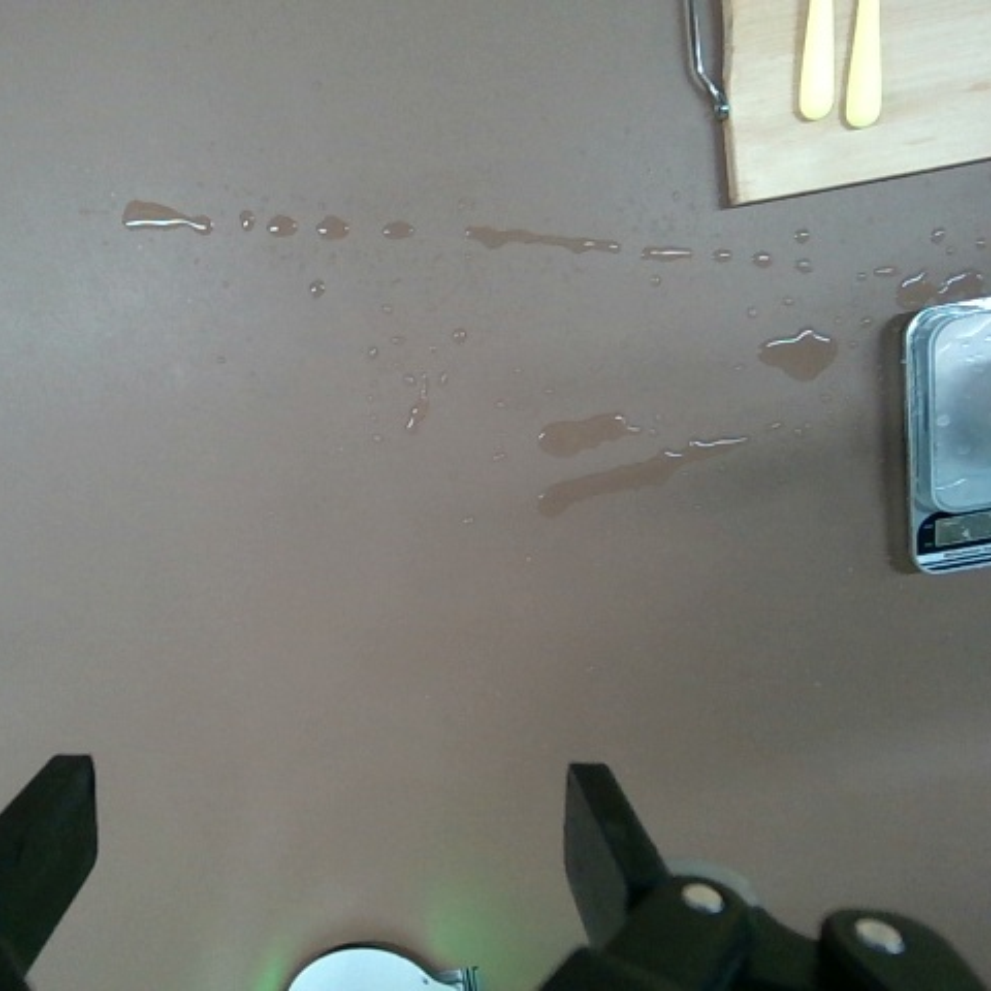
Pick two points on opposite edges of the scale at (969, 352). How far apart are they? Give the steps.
Physical span: about 20.0 cm
Edges: (970, 302), (970, 566)
Apparent span = 566 - 302 = 264 px
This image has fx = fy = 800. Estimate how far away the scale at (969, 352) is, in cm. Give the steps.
Depth = focal length * physical span / apparent span = 800 * 20.0 / 264 = 60.6 cm
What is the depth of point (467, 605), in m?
0.639
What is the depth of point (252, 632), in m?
0.643
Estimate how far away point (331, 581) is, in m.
0.634
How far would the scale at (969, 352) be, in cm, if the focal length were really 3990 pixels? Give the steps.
Depth = focal length * physical span / apparent span = 3990 * 20.0 / 264 = 302.3 cm
